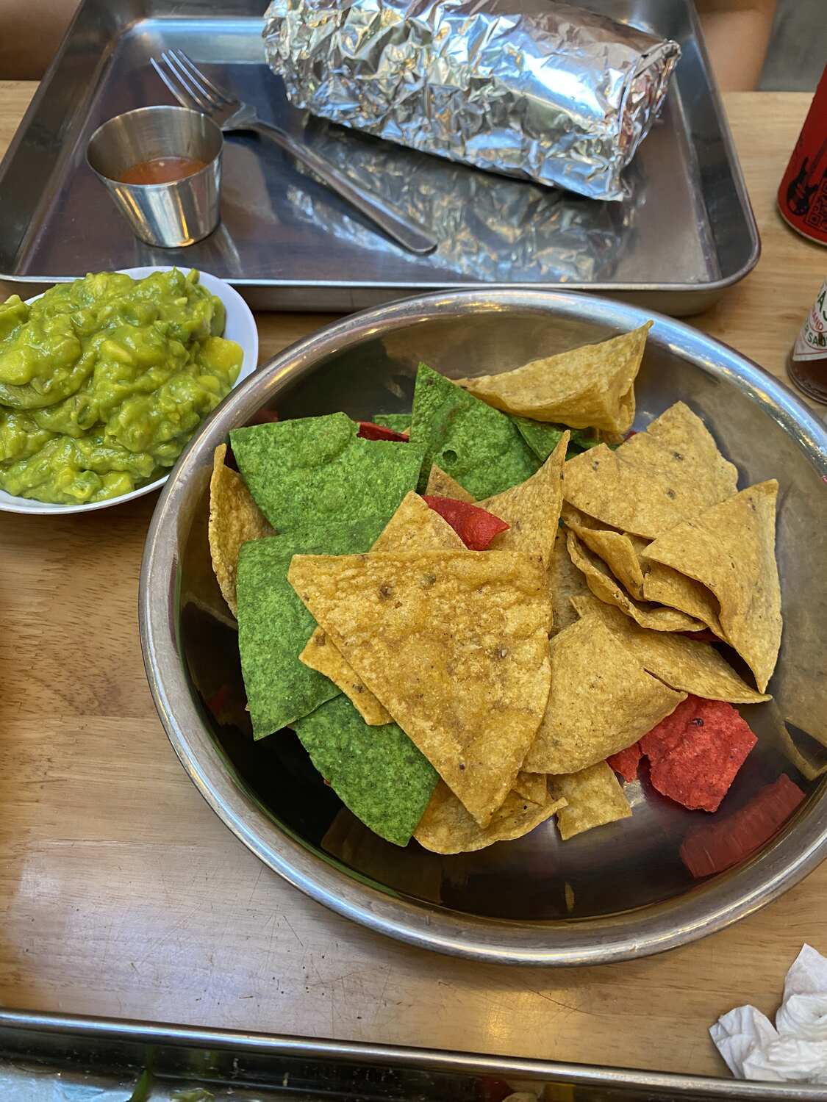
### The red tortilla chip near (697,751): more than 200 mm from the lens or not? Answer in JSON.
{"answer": true}

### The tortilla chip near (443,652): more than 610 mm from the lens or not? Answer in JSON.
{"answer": false}

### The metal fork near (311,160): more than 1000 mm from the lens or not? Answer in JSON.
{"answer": false}

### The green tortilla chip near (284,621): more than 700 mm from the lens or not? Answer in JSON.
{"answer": false}

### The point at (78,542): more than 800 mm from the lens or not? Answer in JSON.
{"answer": false}

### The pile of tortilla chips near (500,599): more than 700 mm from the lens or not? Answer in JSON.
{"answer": false}

